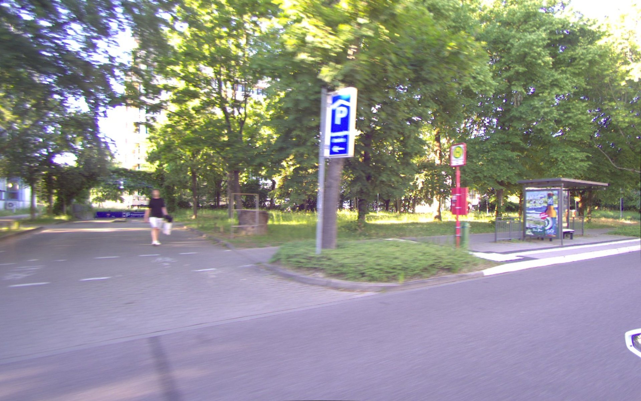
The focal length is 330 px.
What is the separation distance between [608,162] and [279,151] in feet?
81.7

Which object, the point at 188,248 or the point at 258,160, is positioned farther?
the point at 258,160

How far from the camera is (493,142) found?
61.8 feet

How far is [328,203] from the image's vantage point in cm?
727

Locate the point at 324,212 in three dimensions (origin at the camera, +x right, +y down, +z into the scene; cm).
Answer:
(2, 20, 726)

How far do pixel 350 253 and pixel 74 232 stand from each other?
12.4 m

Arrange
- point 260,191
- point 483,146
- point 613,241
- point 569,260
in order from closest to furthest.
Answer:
point 569,260
point 613,241
point 483,146
point 260,191

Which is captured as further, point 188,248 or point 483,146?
point 483,146

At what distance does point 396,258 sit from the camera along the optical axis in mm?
6774

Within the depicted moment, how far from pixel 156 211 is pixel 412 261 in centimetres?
864

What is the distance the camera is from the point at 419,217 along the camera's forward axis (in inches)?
1016

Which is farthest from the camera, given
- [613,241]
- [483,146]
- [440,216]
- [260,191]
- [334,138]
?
[260,191]

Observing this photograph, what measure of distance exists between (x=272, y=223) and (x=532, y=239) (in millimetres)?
11464

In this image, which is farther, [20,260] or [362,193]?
[362,193]

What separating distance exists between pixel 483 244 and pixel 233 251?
811 cm

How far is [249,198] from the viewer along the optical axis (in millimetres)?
45522

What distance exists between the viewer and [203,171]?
29.2 m

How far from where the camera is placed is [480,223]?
20537 millimetres

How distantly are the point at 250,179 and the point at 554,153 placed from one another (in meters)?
36.5

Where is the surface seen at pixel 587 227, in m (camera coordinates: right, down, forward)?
(15.96, 1.39, 19.82)

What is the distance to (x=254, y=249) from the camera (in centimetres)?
949

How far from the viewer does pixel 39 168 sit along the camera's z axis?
71.7 feet

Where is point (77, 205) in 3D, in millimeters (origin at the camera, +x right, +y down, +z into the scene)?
(-25102, 193, 33684)
